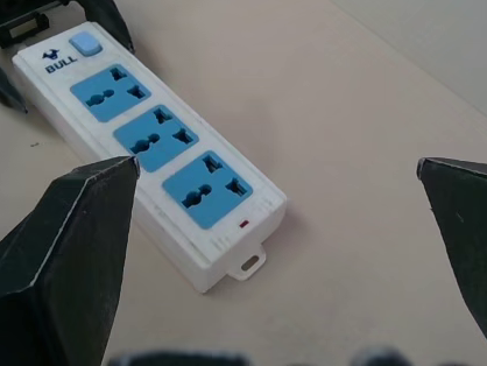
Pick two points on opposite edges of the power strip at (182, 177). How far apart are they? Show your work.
Physical size ≈ 18.7 cm
Opposite edges: (54, 36), (261, 265)
Size in pixels = √((261 − 54)² + (265 − 36)²) = 309 px
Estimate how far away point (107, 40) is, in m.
0.293
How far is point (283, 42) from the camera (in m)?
0.374
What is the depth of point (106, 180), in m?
0.084
